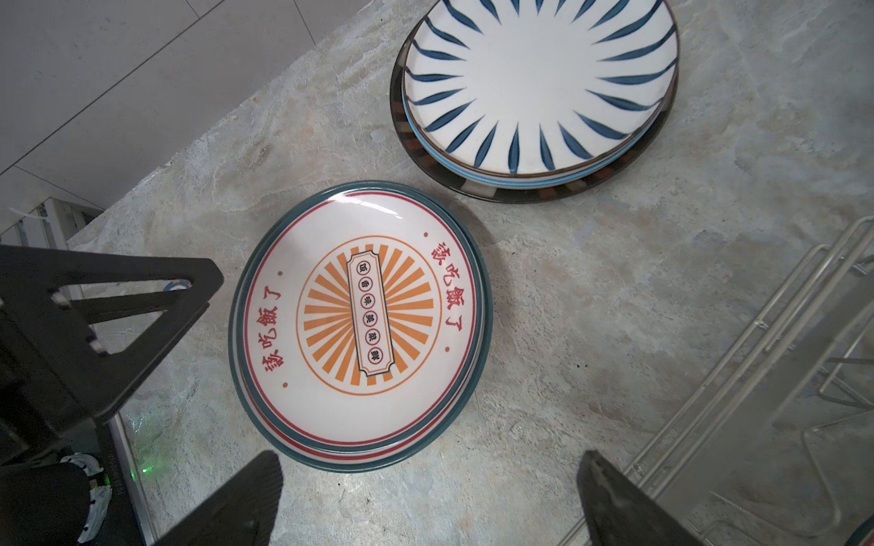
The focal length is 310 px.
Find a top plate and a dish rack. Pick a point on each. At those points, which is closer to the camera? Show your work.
Top plate: at (538, 82), depth ≈ 24.7 cm
Dish rack: at (684, 461), depth ≈ 19.0 cm
Depths: 19.0 < 24.7
Answer: dish rack
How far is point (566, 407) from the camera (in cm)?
21.1
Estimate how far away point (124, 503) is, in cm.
24.1
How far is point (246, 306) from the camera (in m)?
0.24
